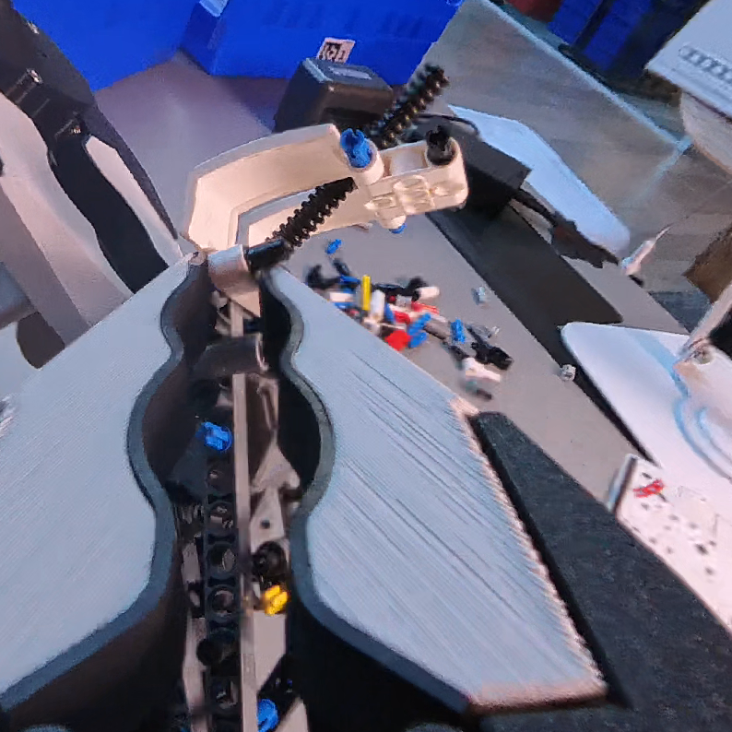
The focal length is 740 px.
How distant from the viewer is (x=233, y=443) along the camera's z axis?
15.8 centimetres

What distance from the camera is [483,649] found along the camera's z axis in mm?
71

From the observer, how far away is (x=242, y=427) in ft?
0.524

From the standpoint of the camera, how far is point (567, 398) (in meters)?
0.486

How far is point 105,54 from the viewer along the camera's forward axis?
0.483 meters

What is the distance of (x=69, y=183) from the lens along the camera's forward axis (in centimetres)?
20.5

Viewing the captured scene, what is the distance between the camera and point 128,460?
0.278 feet

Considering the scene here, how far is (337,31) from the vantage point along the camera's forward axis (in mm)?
665
